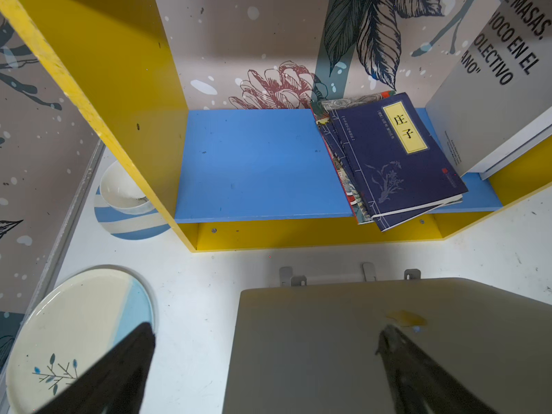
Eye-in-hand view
approach-axis distance from fingertips to the cream plate at pixel (92, 309)	21.0 centimetres.
the cream plate at pixel (92, 309) side relative to gripper (left/right)	Left.
the striped plate at pixel (139, 226) left-right relation to gripper	Left.
the striped plate at pixel (139, 226) camera depth	46.1 centimetres.
